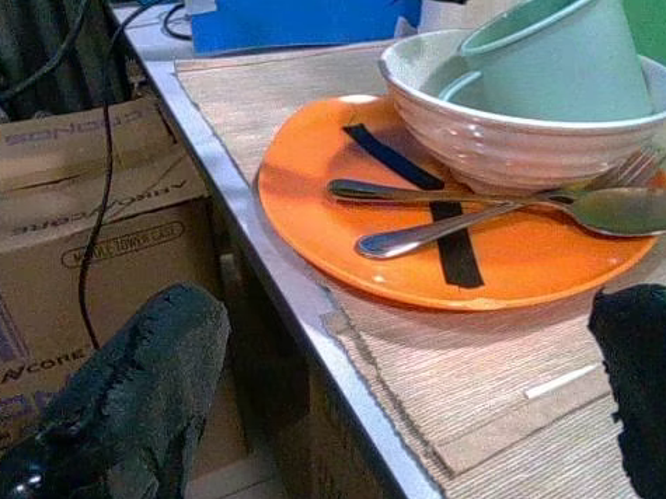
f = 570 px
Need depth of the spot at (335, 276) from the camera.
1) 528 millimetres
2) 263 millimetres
2

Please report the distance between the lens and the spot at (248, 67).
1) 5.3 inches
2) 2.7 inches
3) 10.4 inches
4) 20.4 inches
4

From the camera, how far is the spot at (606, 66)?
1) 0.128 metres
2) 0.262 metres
2

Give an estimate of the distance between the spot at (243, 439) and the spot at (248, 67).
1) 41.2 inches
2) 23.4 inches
2

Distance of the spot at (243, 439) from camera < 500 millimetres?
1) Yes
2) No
2

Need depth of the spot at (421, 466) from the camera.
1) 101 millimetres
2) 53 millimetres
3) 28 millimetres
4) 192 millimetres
4

